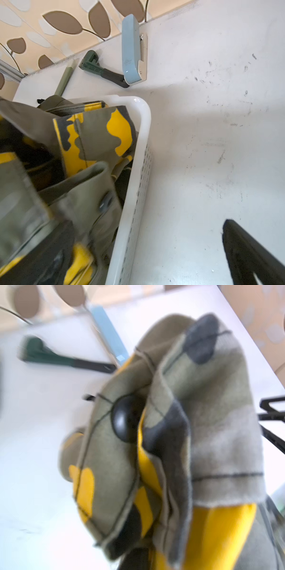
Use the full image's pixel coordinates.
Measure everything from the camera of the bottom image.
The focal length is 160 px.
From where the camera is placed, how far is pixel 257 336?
0.548m

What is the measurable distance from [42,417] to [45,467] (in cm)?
10.6

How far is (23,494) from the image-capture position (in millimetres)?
346

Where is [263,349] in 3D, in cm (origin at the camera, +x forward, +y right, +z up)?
(53.3, 43.2, 26.1)

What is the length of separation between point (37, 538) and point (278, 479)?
1.913ft

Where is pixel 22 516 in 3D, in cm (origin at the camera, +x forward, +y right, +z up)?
(33.7, -23.6, -16.5)

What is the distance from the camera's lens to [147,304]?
0.504 m

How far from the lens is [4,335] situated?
1.428 ft

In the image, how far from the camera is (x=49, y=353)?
0.408m

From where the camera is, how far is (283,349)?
1.653ft

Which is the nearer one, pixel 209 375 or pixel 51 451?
pixel 209 375

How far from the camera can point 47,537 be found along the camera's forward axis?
1.089 feet

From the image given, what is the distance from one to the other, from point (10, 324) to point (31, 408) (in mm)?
229

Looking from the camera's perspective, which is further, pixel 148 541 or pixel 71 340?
pixel 71 340

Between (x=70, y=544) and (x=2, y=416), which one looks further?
(x=2, y=416)

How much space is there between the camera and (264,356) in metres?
0.534

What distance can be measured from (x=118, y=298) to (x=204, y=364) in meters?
0.570
